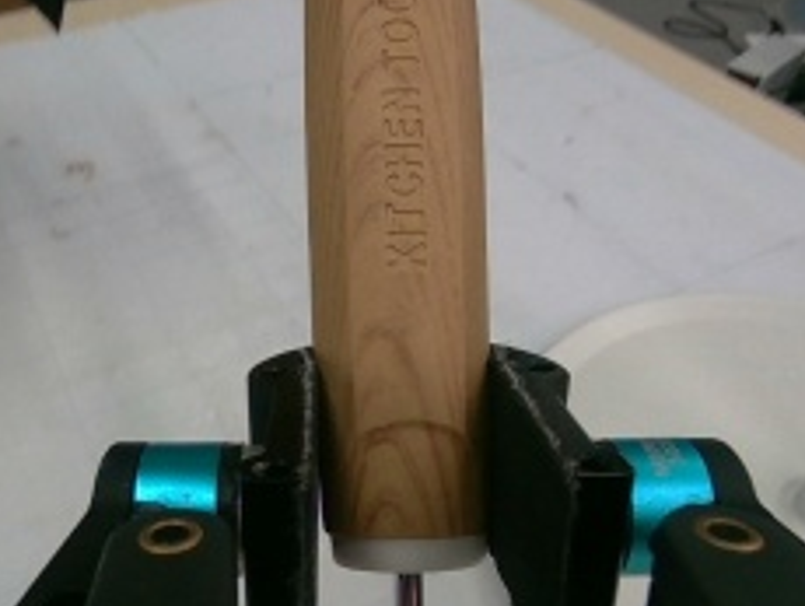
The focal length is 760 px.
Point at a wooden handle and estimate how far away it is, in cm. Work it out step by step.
Pixel: (397, 197)
Opposite edges: (314, 269), (486, 264)
Apparent size = √((486 − 314)² + (269 − 264)²) = 172 px
Physical size ≈ 2.2 cm
Depth = focal length × physical size ÷ apparent size = 760 × 2.2 ÷ 172 = 9.7 cm
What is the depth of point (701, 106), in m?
0.439
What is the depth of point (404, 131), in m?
0.095
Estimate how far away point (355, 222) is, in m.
0.095
